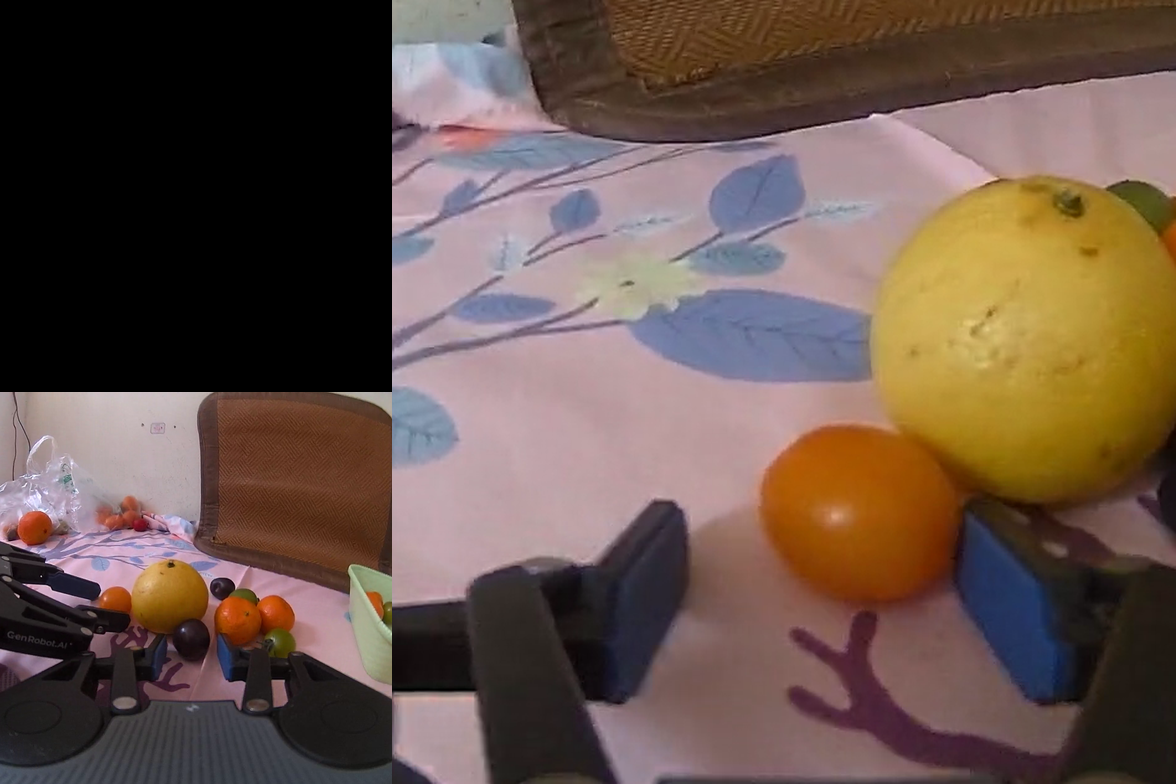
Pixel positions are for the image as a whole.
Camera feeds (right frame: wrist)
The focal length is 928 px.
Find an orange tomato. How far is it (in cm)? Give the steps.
Pixel: (863, 513)
Edge pixels: (842, 603), (873, 427)
Size in the image = √((873 - 842)² + (603 - 427)²) = 179 px
True size ≈ 3.1 cm
Depth = focal length × true size / size in the image = 928 × 3.1 / 179 = 16.1 cm
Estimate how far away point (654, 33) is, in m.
0.377
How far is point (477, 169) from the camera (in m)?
0.310
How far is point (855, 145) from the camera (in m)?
0.316
